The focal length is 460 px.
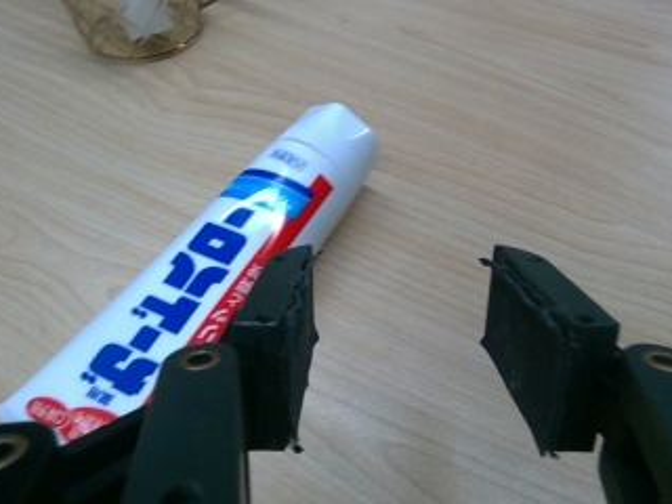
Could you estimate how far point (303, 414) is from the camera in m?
0.151

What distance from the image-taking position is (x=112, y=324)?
0.482ft

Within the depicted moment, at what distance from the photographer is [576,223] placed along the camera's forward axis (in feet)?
0.630

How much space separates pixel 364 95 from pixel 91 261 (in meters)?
0.154

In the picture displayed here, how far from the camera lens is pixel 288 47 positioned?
27.1 centimetres

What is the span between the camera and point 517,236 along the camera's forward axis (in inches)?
7.45

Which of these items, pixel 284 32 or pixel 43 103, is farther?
pixel 284 32

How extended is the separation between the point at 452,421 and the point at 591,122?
174 mm

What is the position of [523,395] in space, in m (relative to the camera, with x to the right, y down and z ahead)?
(0.035, 0.026, 0.082)

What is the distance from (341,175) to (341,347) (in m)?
0.063

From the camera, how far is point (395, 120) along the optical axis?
0.761ft

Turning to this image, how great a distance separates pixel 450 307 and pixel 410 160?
7.9cm

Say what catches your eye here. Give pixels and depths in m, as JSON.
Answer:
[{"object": "tube", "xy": [223, 261], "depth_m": 0.150}]

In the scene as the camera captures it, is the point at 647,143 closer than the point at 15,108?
Yes

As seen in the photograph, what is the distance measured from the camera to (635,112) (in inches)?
9.14

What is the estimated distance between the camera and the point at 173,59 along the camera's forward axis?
26.6cm

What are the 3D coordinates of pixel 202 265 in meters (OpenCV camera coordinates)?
(-0.043, 0.004, 0.151)

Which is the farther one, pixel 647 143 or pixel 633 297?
pixel 647 143
